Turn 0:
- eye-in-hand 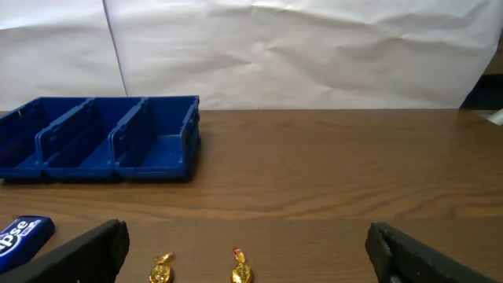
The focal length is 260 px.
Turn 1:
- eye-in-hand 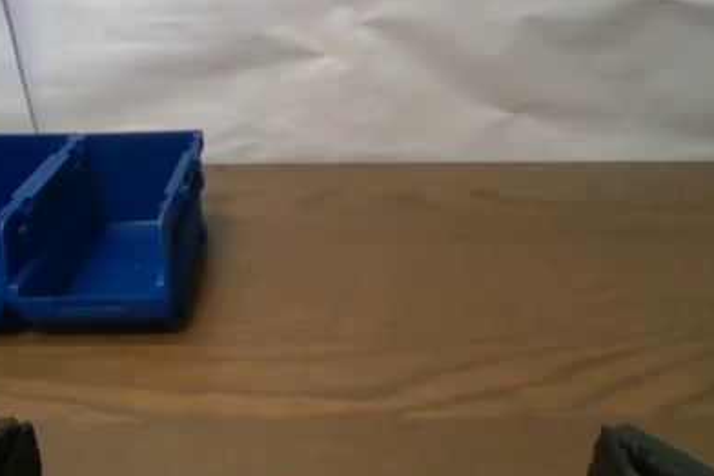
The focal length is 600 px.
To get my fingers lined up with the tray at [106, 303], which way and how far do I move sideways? Around 13.5 centimeters left.
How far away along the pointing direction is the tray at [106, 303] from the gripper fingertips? Around 22.5 centimeters to go.
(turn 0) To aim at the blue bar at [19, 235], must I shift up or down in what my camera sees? Down.
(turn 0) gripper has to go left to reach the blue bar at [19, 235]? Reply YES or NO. YES.
